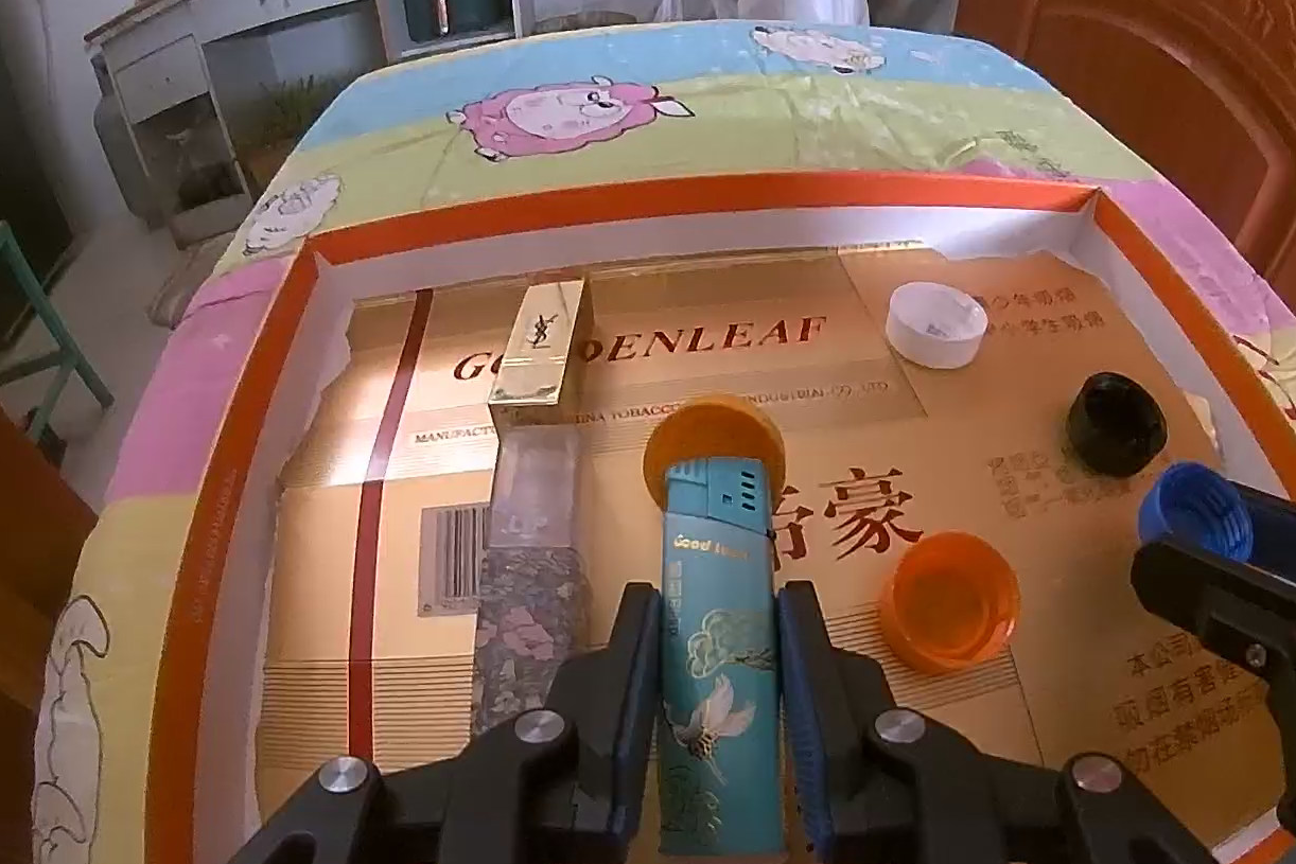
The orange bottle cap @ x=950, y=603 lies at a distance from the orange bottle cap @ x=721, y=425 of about 6.4cm.
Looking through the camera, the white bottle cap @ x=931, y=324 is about 18.3cm away.
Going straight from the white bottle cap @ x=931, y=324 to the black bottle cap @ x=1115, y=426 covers 6.3cm.
